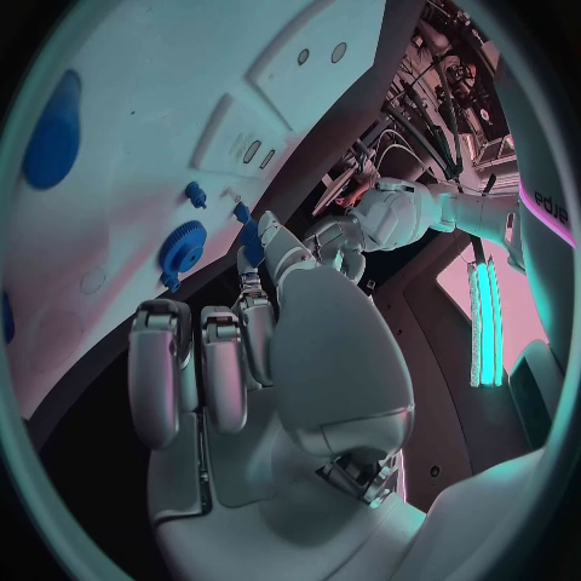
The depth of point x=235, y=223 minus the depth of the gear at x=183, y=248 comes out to 111 mm.
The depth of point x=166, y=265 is 144 mm.
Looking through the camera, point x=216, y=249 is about 274 mm away.
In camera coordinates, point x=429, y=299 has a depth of 1596 mm.
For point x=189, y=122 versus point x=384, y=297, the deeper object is point x=384, y=297.
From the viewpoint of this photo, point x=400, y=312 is 1925 mm away.
